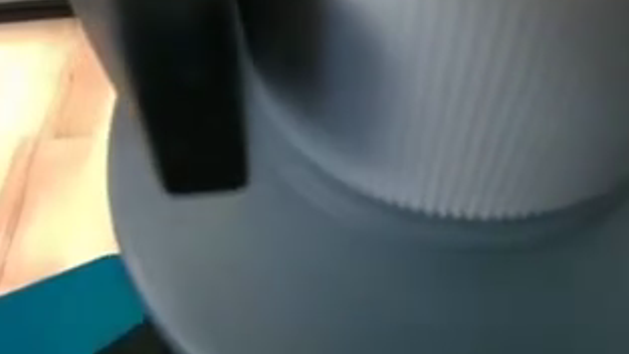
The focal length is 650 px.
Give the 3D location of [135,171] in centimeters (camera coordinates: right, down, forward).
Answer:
(-1.8, -0.1, 6.6)

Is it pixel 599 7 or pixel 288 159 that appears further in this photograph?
pixel 288 159

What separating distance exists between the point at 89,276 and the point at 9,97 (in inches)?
9.87

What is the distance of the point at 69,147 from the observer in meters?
0.451

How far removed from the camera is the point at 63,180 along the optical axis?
16.97 inches

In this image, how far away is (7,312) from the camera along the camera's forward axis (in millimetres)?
297

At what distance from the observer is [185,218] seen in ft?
0.205

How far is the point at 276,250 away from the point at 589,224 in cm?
3.0

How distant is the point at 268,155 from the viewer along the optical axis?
0.203 feet

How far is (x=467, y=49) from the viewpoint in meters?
0.044

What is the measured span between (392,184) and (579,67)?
1.9cm

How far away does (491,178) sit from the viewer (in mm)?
55

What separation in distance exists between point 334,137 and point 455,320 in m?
0.019

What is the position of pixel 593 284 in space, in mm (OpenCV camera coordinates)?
(25, 10, 59)

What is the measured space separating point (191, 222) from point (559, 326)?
0.035 m

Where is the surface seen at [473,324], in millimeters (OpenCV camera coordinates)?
(14, 13, 57)

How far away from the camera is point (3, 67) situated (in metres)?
0.516

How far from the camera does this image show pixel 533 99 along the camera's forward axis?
0.157 ft
